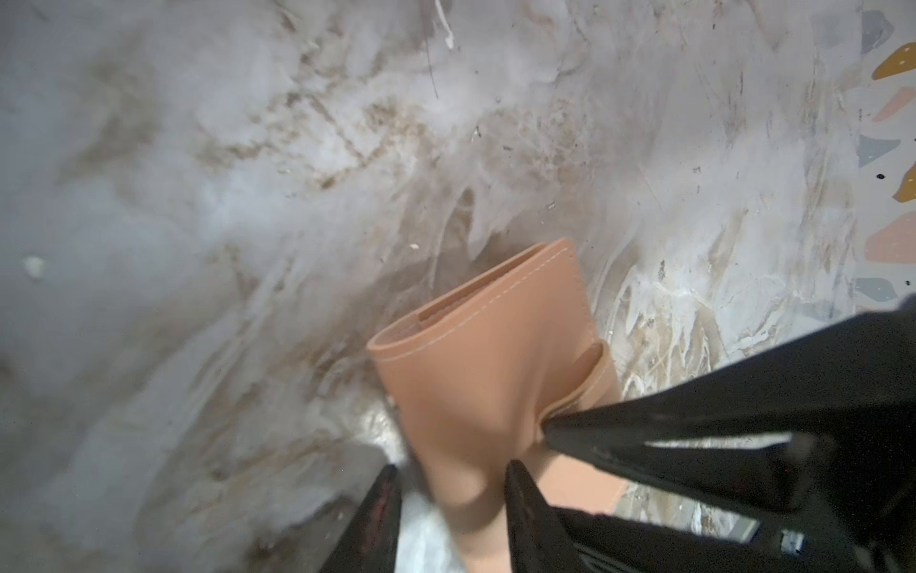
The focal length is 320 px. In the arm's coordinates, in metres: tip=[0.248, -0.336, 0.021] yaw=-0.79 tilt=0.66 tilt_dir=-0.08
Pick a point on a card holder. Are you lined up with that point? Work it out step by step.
Card holder: at (476, 358)
Where the gripper would land if lowered vertically: (449, 488)
Offset right in the image ~ 0.004 m
Offset up in the image ~ 0.035 m
Image right, in the arm's axes = (cos(yaw), sin(yaw)) = (cos(-0.79), sin(-0.79)) = (0.704, -0.710)
Image up, in the arm's axes = (-sin(yaw), cos(yaw)) = (0.710, 0.704)
Move = offset right * image right + offset up * image up = 0.004 * (0.704, -0.710) + 0.035 * (0.710, 0.704) = (0.028, 0.022) m
Goal = tip + move = (0.248, -0.336) + (0.028, 0.022) = (0.276, -0.314) m
Distance to move = sqrt(0.028**2 + 0.022**2) = 0.036 m
Lined up (within 0.02 m)? 0.036 >= 0.02, so no
